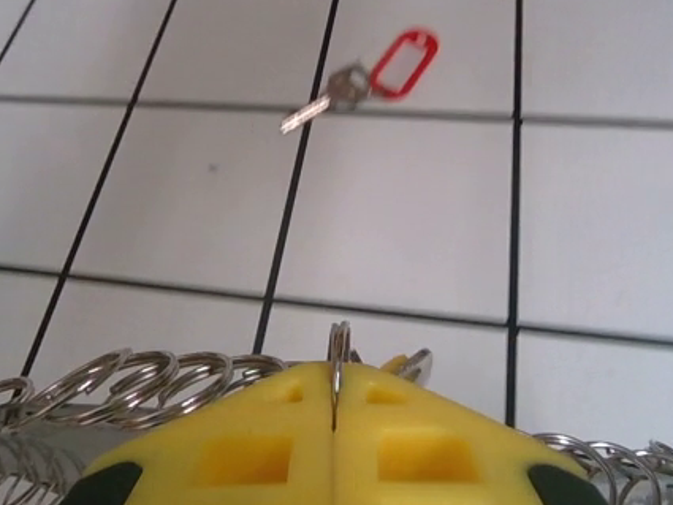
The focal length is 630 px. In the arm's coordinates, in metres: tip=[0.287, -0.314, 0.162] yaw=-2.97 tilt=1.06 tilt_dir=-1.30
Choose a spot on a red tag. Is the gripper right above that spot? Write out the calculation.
Red tag: pixel (380, 75)
Going straight down, the gripper lands at: (407, 503)
Offset right in the image ≈ -0.001 m
Offset up in the image ≈ 0.194 m
Image right, in the arm's axes = (cos(yaw), sin(yaw)) = (cos(-2.97), sin(-2.97)) = (-0.985, -0.171)
Image up, in the arm's axes = (-sin(yaw), cos(yaw)) = (0.171, -0.985)
Move = offset right × image right + offset up × image up = -0.001 × (-0.985, -0.171) + 0.194 × (0.171, -0.985) = (0.034, -0.191) m
Goal = tip + move = (0.287, -0.314) + (0.034, -0.191) = (0.321, -0.505) m
Distance to move = √(0.034² + (-0.191)²) = 0.194 m
Lined up (within 0.02 m)? 0.194 ≥ 0.02, so no
